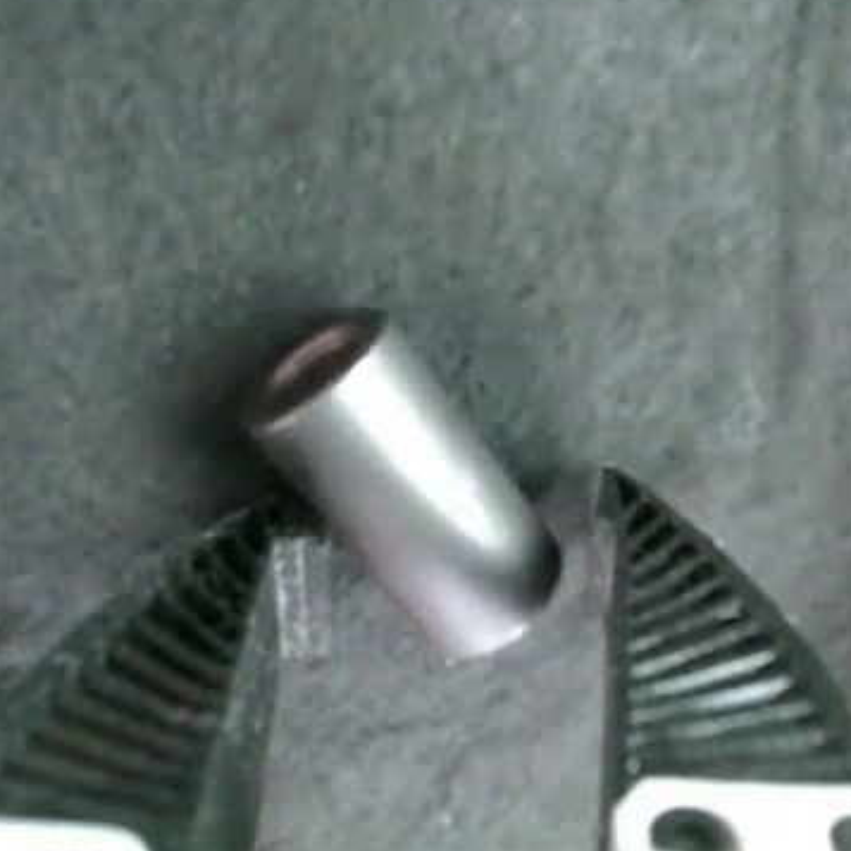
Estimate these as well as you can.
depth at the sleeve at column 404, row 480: 11.4 cm.
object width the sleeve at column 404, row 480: 1.9 cm.
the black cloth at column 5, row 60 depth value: 11.3 cm.
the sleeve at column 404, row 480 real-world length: 4.1 cm.
